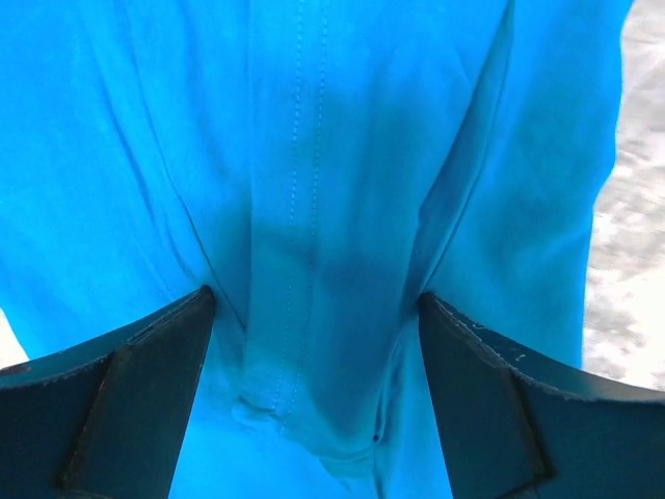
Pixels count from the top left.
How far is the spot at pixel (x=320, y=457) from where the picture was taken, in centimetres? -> 17.0
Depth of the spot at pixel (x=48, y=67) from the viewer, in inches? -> 4.9
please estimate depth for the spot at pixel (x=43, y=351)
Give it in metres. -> 0.158
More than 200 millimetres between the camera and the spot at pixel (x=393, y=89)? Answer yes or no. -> No
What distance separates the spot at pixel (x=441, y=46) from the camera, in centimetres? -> 11.8
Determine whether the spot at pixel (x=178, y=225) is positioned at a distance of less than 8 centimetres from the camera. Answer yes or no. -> No
